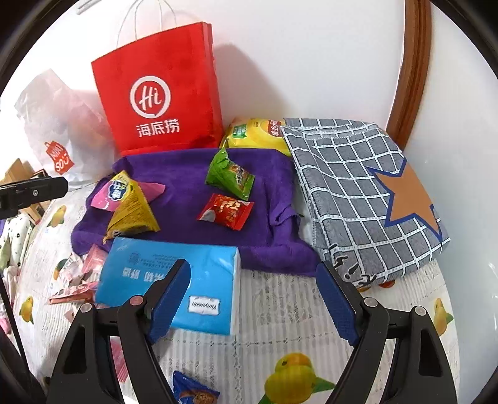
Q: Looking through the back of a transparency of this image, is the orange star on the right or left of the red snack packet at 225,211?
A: Left.
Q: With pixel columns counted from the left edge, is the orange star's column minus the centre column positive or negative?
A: Positive.
